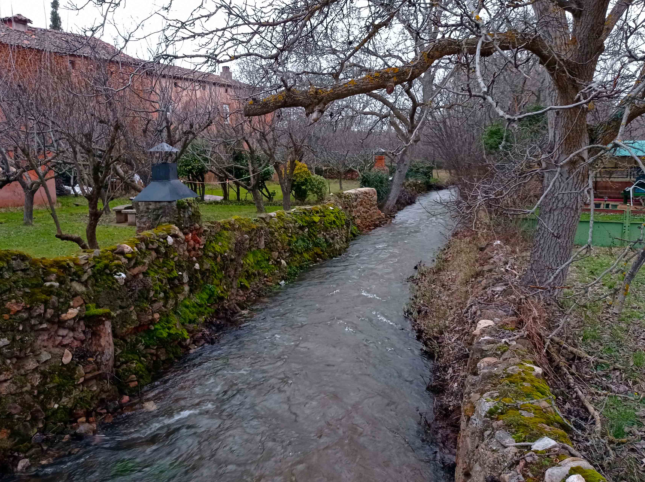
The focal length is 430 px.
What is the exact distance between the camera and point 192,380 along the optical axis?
5452 mm

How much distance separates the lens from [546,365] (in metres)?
3.92

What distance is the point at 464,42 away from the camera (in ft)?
13.3

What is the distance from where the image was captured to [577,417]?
11.0 ft

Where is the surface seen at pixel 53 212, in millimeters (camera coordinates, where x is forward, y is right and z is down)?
(9073, -5678, -614)

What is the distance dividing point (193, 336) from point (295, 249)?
4531 millimetres

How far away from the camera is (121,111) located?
10.2m

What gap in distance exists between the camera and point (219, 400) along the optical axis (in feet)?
16.4

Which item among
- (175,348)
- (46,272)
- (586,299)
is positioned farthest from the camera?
(175,348)

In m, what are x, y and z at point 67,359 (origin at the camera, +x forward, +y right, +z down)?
(4.46, -2.63, 1.22)

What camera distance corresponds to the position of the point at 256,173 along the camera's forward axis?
1540cm

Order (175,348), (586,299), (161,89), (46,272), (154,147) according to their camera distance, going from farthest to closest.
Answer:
(161,89) > (154,147) > (175,348) > (46,272) > (586,299)

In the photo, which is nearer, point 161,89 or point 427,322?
point 427,322

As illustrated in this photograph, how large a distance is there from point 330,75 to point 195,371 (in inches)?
161

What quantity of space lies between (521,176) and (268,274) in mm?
6162

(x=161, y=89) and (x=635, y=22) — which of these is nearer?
(x=635, y=22)

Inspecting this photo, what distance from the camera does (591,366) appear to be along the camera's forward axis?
4072mm

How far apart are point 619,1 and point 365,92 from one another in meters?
3.26

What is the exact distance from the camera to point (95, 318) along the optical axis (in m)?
4.80

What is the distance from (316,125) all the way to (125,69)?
751 centimetres

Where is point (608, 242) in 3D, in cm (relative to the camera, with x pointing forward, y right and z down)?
(923, 617, 2)

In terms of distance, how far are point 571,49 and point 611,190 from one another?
11.5 meters

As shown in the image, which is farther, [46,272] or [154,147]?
[154,147]
